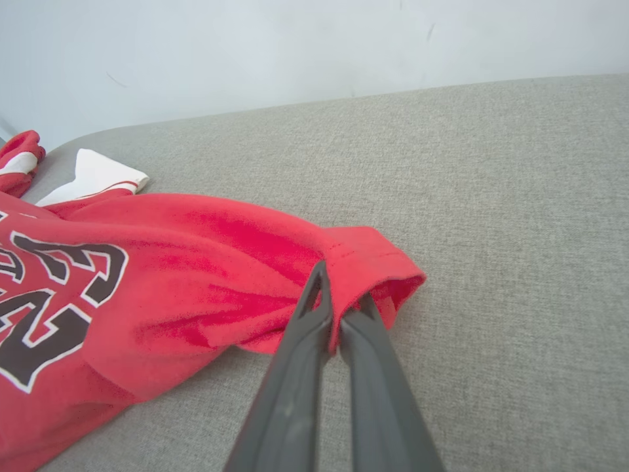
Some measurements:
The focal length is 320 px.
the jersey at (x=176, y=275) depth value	15.5 cm
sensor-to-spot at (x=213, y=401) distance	15.2 cm
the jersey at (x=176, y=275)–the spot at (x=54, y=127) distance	84.9 cm
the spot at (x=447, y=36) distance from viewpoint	36.1 cm
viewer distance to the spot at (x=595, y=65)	32.5 cm
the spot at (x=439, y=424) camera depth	11.6 cm
